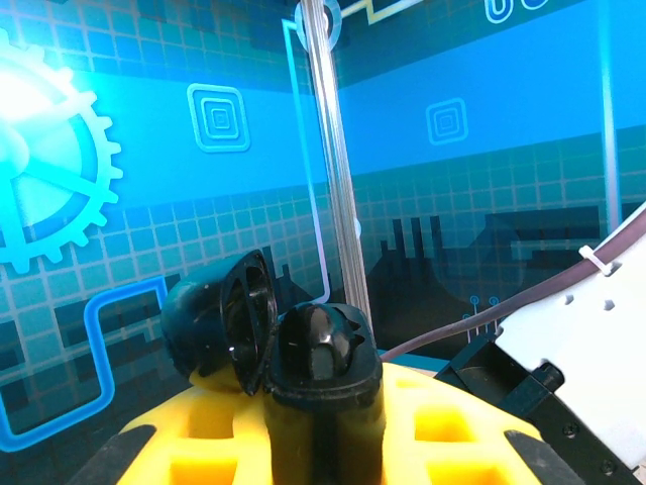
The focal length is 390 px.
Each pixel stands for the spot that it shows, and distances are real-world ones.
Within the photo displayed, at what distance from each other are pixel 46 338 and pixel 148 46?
1.444 ft

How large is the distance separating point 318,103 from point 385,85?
0.154 metres

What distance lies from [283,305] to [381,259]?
0.818 ft

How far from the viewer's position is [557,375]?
6.22 inches

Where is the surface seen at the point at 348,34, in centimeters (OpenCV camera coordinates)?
(5.4, -43.1, 81.4)

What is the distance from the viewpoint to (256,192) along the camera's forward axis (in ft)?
2.430

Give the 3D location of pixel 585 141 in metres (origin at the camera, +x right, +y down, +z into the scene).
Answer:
(0.403, -0.153, 0.596)

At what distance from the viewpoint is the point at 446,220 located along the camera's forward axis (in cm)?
76.5

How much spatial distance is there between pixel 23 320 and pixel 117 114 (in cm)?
29.9

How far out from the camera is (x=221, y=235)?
26.77 inches

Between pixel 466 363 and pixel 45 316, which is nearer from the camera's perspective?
pixel 466 363

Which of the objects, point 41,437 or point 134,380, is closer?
point 41,437

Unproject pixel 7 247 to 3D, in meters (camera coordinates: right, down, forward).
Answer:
(-0.372, 0.006, 0.458)

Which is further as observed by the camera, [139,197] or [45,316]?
[139,197]

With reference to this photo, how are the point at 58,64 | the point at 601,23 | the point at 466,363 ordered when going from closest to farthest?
the point at 466,363
the point at 58,64
the point at 601,23

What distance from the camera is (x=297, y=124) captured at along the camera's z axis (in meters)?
0.824

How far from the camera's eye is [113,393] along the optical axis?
0.535m

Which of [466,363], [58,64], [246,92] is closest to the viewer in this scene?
[466,363]

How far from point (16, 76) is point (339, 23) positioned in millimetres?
596

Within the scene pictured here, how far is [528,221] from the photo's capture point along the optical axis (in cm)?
67.1

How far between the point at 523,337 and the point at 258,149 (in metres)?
0.643

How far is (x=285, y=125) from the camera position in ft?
2.624

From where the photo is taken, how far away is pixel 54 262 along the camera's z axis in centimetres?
49.2
